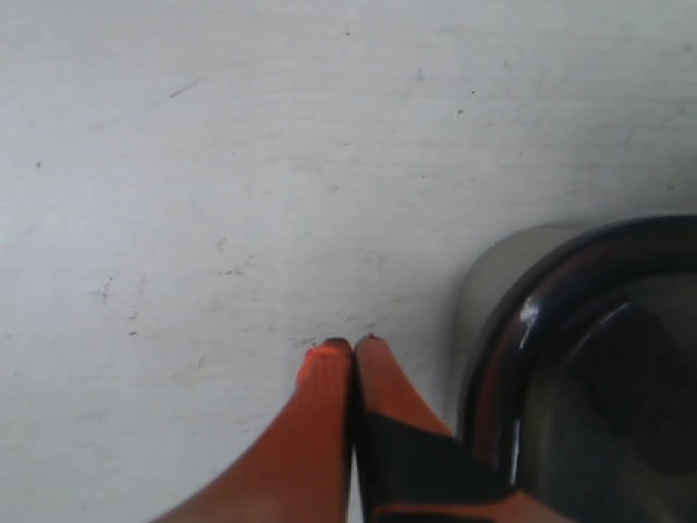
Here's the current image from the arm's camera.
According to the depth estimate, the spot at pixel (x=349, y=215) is 176 millimetres from the camera.
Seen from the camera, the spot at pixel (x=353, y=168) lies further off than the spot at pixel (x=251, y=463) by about 103 millimetres.
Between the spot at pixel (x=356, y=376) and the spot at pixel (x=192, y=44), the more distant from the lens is the spot at pixel (x=192, y=44).
